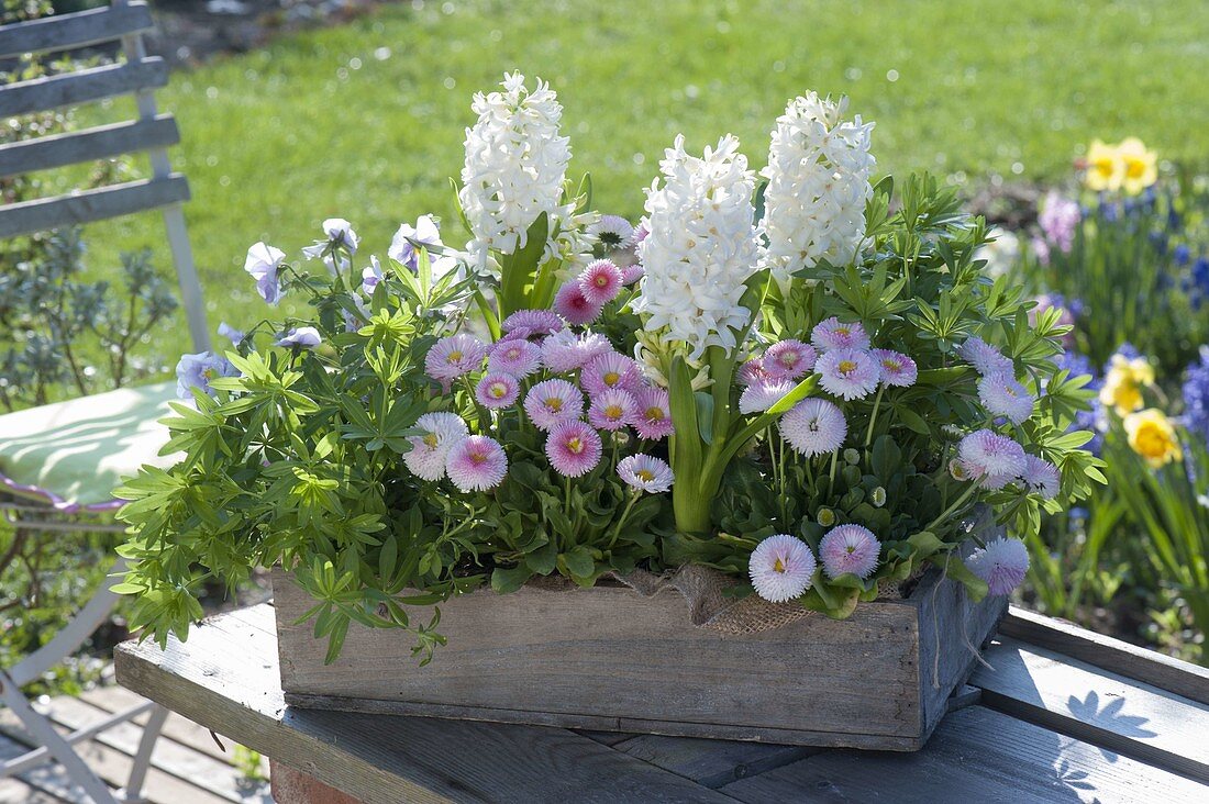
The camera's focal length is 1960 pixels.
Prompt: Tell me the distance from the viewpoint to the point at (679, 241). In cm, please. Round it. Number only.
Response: 109

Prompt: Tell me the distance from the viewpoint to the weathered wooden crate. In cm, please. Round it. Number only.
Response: 120

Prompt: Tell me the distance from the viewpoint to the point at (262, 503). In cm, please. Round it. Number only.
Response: 116

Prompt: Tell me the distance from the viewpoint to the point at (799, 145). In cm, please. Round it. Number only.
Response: 115

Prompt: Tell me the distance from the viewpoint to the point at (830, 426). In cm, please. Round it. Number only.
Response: 114

